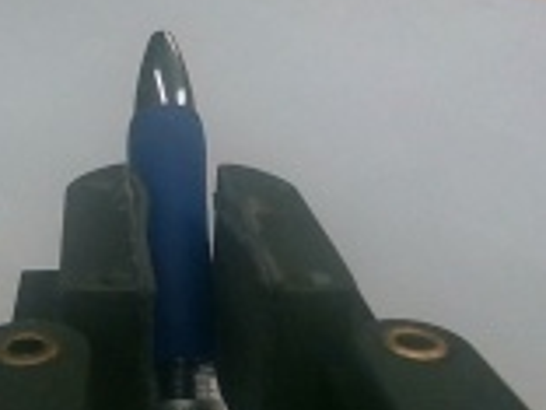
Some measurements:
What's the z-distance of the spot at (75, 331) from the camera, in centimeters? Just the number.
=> 6.9
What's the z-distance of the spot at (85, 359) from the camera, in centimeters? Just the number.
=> 6.5
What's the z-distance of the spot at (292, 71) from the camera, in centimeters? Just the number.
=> 32.0
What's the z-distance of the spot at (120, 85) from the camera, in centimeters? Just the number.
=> 31.2
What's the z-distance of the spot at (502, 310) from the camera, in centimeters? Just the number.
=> 23.0
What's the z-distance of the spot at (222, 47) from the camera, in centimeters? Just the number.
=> 33.4
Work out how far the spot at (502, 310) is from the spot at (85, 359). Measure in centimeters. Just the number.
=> 18.4
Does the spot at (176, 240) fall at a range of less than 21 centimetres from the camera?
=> yes
